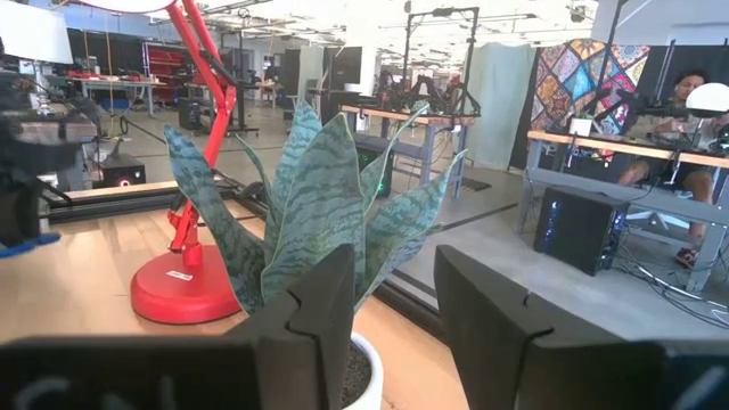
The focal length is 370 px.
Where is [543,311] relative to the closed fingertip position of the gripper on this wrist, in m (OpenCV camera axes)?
(0.023, 0.001, -0.041)

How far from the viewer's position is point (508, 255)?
2.791 metres

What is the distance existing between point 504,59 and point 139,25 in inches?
170.79

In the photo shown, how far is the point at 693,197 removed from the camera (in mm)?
2527

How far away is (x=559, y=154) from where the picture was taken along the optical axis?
322.0cm

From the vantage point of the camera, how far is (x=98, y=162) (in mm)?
2452

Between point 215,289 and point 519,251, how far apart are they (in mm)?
2865

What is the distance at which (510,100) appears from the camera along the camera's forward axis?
4633 mm

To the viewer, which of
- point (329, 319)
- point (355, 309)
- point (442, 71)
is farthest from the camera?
point (442, 71)

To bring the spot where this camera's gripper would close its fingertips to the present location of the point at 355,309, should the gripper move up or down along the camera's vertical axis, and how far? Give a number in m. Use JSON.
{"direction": "down", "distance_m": 0.039}

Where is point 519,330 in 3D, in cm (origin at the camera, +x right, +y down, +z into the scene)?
(2.7, 2.1, 6.2)

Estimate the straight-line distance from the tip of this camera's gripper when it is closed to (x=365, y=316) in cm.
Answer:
33.8

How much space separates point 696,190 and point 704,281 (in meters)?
0.616

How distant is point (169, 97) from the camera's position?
4.533 meters

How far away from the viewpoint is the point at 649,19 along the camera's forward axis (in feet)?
12.867

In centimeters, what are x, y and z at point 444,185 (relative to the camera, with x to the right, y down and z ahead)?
(5.5, -1.3, 25.1)

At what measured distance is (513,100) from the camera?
15.202 feet

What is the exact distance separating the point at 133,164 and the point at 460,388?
2735 mm

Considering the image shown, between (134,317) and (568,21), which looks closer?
(134,317)

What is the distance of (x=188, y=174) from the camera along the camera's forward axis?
21.3 cm

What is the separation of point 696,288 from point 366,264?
10.630 feet

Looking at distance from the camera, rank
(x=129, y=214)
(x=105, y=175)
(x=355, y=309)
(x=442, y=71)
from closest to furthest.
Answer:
(x=355, y=309)
(x=129, y=214)
(x=105, y=175)
(x=442, y=71)

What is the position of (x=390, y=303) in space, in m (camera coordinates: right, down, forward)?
(0.032, 0.121, 0.452)

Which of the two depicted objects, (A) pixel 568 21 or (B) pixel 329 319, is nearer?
(B) pixel 329 319

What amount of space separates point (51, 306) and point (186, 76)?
484.1 cm

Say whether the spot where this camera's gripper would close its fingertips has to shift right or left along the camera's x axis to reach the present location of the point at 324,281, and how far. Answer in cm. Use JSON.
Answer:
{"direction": "left", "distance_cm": 1.9}
